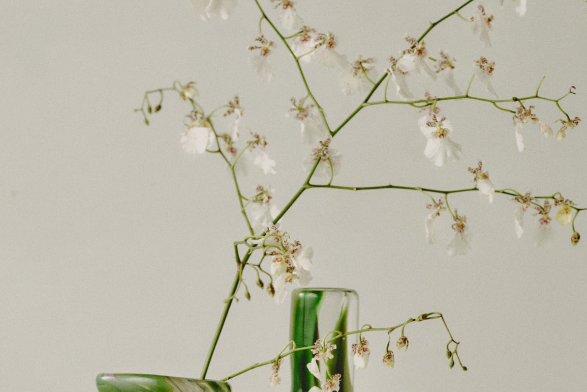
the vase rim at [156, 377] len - 0.075m
